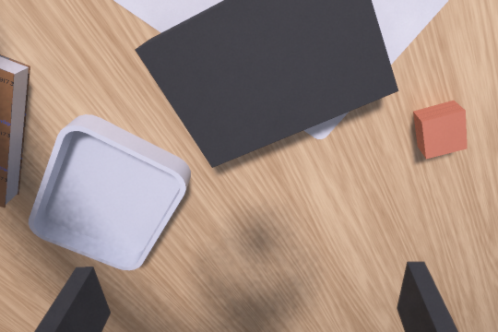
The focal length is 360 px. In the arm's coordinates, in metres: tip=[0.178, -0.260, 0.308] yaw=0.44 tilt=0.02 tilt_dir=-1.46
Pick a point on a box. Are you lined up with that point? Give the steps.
Box: at (268, 69)
Where the gripper would land: (269, 65)
Offset right in the image ≈ -0.001 m
Offset up in the image ≈ -0.005 m
Image right, in the arm's axes = (cos(yaw), sin(yaw)) = (cos(0.44), sin(0.44)) = (0.905, 0.426)
Image up, in the arm's axes = (-sin(yaw), cos(yaw)) = (-0.426, 0.905)
Move = offset right * image right + offset up * image up = -0.001 * (0.905, 0.426) + (-0.005) * (-0.426, 0.905) = (0.001, -0.005) m
New position = tip + move = (0.178, -0.260) + (0.001, -0.005) = (0.179, -0.265) m
Distance to move = sqrt(0.001^2 + (-0.005)^2) = 0.005 m
Lined up (within 0.02 m)? 0.005 < 0.02, so yes
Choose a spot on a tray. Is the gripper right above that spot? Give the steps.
Tray: at (107, 193)
Where the gripper would land: (269, 65)
Offset right in the image ≈ -0.224 m
Offset up in the image ≈ -0.182 m
Image right, in the arm's axes = (cos(yaw), sin(yaw)) = (cos(0.44), sin(0.44)) = (0.905, 0.426)
Image up, in the arm's axes = (-sin(yaw), cos(yaw)) = (-0.426, 0.905)
Move = offset right * image right + offset up * image up = -0.224 * (0.905, 0.426) + (-0.182) * (-0.426, 0.905) = (-0.125, -0.260) m
New position = tip + move = (0.178, -0.260) + (-0.125, -0.260) = (0.053, -0.520) m
Distance to move = sqrt((-0.125)^2 + (-0.260)^2) = 0.288 m
Lined up (within 0.02 m)? 0.288 >= 0.02, so no
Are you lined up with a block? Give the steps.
Block: at (441, 129)
Where the gripper would land: (269, 65)
Offset right in the image ≈ 0.190 m
Offset up in the image ≈ -0.081 m
Image right, in the arm's axes = (cos(yaw), sin(yaw)) = (cos(0.44), sin(0.44)) = (0.905, 0.426)
Image up, in the arm's axes = (-sin(yaw), cos(yaw)) = (-0.426, 0.905)
Move = offset right * image right + offset up * image up = 0.190 * (0.905, 0.426) + (-0.081) * (-0.426, 0.905) = (0.206, 0.008) m
New position = tip + move = (0.178, -0.260) + (0.206, 0.008) = (0.384, -0.252) m
Distance to move = sqrt(0.206^2 + 0.008^2) = 0.206 m
Lined up (within 0.02 m)? 0.206 >= 0.02, so no
